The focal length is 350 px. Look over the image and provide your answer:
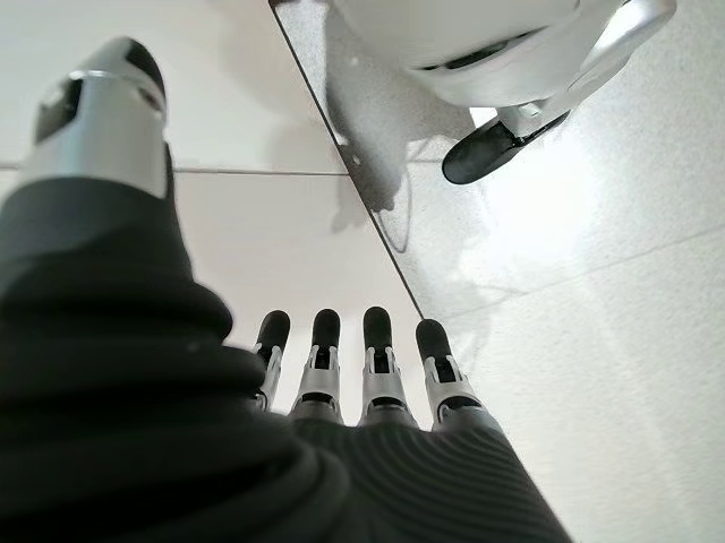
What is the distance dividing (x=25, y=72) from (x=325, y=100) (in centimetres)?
50.7

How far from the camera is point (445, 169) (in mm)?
578

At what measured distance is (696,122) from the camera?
0.497 m

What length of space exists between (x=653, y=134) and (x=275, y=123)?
20.43 inches

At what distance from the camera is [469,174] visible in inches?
21.97

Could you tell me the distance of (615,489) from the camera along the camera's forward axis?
624 mm

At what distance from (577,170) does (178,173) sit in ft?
1.832

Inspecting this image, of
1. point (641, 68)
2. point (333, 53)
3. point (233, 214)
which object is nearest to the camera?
point (233, 214)

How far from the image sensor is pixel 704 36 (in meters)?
0.476

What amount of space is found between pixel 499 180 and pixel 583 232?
0.147 m

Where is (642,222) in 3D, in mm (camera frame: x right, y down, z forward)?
(442, -42, 536)

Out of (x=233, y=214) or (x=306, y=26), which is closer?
(x=233, y=214)

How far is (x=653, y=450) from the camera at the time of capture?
0.597 meters

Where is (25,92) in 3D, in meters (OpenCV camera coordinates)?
(-0.141, -0.072, 0.166)

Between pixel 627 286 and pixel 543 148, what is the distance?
0.245m

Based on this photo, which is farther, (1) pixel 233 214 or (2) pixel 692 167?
(2) pixel 692 167

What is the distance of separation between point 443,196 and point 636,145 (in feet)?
0.861

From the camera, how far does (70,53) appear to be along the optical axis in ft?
0.644

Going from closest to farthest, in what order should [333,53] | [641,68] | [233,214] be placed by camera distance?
[233,214] → [641,68] → [333,53]

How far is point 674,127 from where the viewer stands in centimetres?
50.4

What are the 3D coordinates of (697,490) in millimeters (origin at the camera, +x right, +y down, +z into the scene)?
(578, 387, 590)

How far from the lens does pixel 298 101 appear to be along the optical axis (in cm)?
47.8
